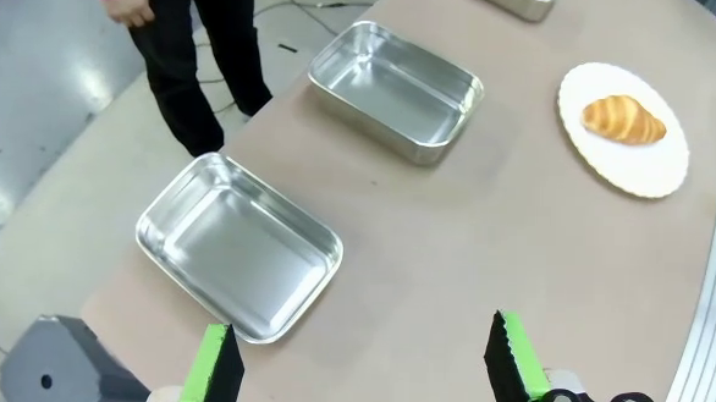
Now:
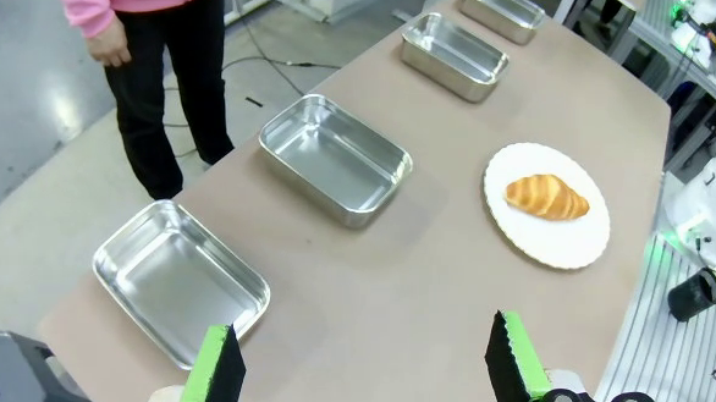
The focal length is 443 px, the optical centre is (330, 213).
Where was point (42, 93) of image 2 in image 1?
[66, 69]
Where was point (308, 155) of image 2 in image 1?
[363, 90]
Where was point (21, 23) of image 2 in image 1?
[36, 4]
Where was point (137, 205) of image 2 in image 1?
[179, 166]
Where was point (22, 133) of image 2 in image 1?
[51, 111]
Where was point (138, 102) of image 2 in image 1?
[168, 59]
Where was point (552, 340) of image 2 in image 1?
[644, 277]
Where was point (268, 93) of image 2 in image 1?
[301, 38]
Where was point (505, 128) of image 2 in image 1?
[569, 48]
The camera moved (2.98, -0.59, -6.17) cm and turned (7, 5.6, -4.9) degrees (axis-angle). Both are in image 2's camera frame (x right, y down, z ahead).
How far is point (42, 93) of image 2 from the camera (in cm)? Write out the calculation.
In image 1: (66, 69)
Lens distortion: too large to triangulate
Estimated depth ≈ 181.2 cm
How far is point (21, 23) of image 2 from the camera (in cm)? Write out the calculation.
In image 1: (36, 4)
Lens distortion: too large to triangulate
Estimated depth ≈ 208.5 cm
